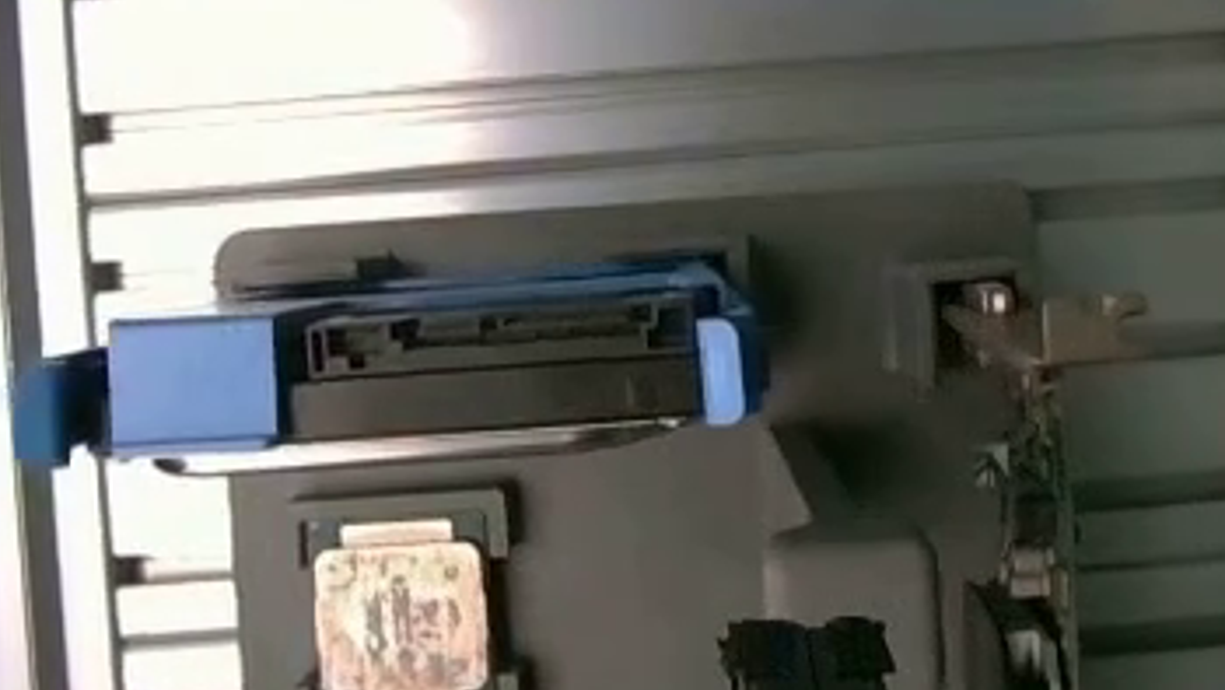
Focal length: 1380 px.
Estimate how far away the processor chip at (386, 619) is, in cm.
35.3
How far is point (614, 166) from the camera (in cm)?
37.3
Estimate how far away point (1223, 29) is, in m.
0.38
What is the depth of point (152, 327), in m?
0.21
